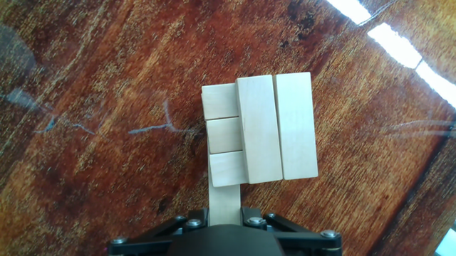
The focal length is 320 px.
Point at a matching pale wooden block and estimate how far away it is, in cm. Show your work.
Position in the image: (292, 84)
Edge pixels: (291, 74), (301, 178)
Size in the image = sqrt((301 - 291)^2 + (178 - 74)^2) = 104 px
Actual size: about 7.4 cm
Depth = focal length * actual size / size in the image = 320 * 7.4 / 104 = 22.8 cm
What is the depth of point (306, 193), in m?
0.338
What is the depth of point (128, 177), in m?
0.324
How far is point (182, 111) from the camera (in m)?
0.327
